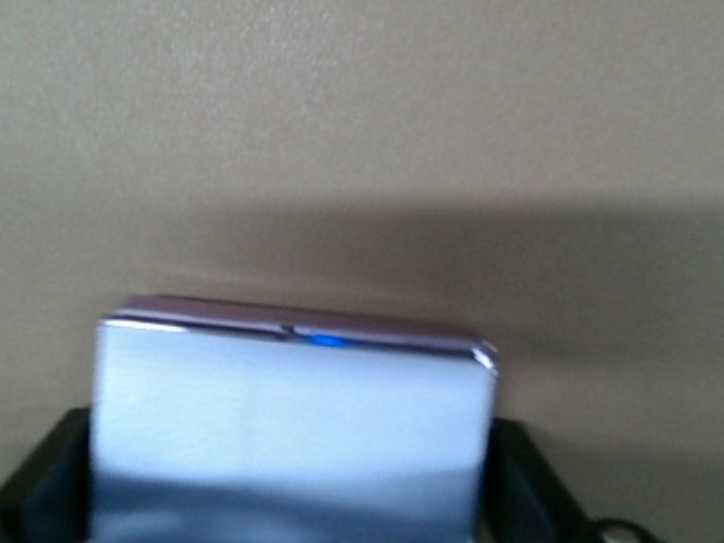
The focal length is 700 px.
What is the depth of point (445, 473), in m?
0.128
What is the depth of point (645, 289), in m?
0.140
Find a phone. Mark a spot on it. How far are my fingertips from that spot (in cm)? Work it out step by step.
Where the fingertips would meet: at (303, 433), depth ≈ 16.4 cm
Phone: at (286, 455), depth ≈ 12.8 cm
Ahead = object depth - fingertip depth = 12.8 - 16.4 = -3.6 cm
Right of the fingertips ≈ -0.1 cm
Down from the fingertips ≈ -0.9 cm
Total distance = √(ahead² + right² + down²) = √((-3.6)² + (-0.1)² + (-0.9)²) = 3.7 cm
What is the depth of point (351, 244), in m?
0.143
